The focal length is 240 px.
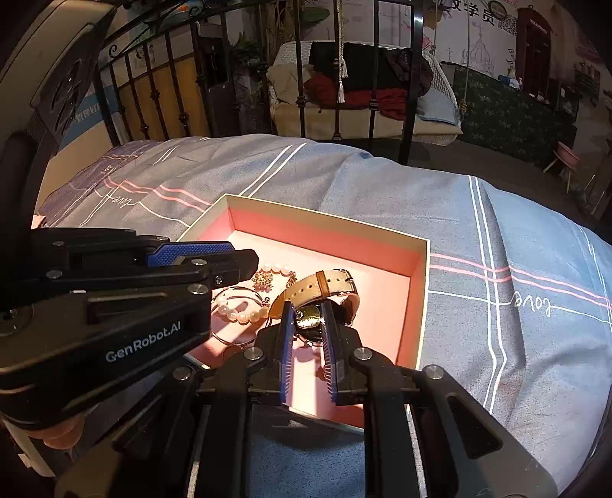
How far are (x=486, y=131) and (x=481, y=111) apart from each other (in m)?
0.205

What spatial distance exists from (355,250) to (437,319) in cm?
9.7

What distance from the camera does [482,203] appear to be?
26.3cm

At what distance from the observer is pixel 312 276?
5.68 inches

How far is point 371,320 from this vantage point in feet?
0.585

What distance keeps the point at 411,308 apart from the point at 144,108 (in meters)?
1.074

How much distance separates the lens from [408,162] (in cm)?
133.2

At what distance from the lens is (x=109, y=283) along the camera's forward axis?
53mm

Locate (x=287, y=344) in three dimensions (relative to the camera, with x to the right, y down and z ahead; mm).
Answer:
(-7, 37, 86)

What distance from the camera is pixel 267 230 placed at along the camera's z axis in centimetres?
23.7

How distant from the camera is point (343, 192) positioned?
289 millimetres

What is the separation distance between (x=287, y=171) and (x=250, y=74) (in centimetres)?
197.9

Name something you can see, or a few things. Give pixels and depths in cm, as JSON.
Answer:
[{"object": "watch", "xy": [325, 295], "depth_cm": 13.6}]

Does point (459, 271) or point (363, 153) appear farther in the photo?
point (363, 153)

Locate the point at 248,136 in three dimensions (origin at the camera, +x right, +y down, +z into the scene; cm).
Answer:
(-10.7, -20.8, 40.0)

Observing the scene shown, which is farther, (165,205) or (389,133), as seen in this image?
(389,133)

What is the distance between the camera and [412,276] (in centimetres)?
19.6

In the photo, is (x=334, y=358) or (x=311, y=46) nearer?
(x=334, y=358)
